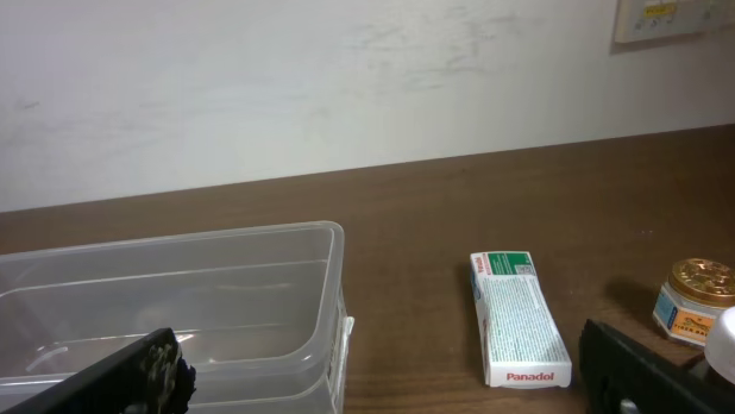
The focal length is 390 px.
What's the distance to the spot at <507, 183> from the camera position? ~519 millimeters.
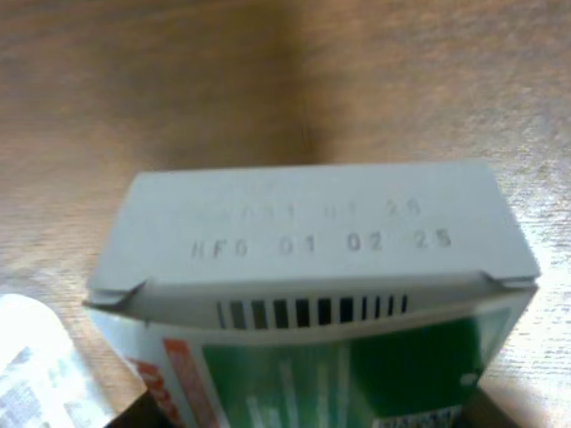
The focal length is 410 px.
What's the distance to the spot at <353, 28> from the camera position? ~105 millimeters.
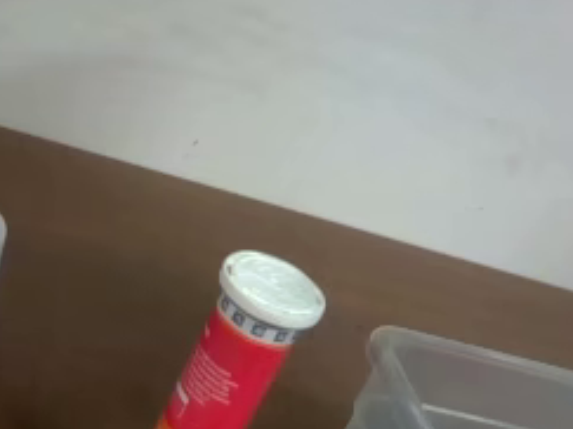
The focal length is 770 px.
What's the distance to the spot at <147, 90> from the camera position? ~603 millimeters.
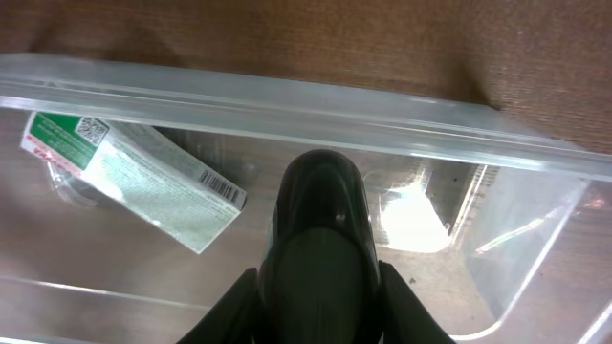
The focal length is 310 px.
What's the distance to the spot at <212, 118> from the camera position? ~91 millimeters.
